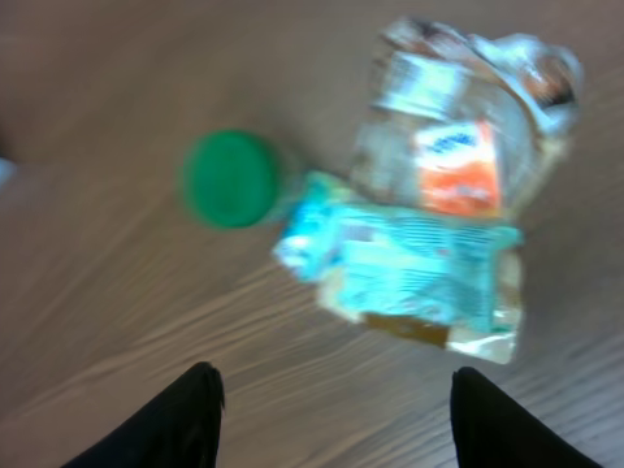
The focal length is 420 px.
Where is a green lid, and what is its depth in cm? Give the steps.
Pixel: (233, 170)
Opposite edges: (232, 130), (232, 228)
Size in the image = 228 - 130 = 98 px
Real size: about 6.2 cm
Distance = focal length * real size / size in the image = 420 * 6.2 / 98 = 26.6 cm
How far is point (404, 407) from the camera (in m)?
0.339
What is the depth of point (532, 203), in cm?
29.8
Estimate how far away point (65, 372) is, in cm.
43.7
